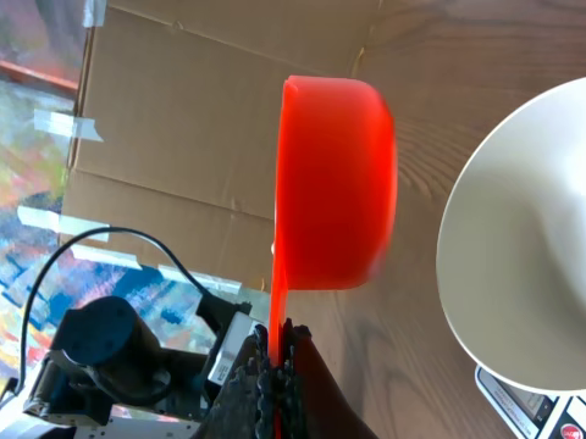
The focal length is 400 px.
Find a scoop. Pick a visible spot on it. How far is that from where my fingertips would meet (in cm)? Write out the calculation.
Where the fingertips would meet: at (264, 363), depth ≈ 9.5 cm
Scoop: at (335, 206), depth ≈ 8.6 cm
Forward = object depth − fingertip depth = 8.6 − 9.5 = -0.9 cm
Right of the fingertips ≈ 1.5 cm
Down from the fingertips ≈ -3.7 cm
Straight-line distance = √(forward² + right² + down²) = √((-0.9)² + 1.5² + (-3.7)²) = 4.1 cm
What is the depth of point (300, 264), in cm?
9.1
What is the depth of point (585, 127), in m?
0.23
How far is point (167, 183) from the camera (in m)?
1.00
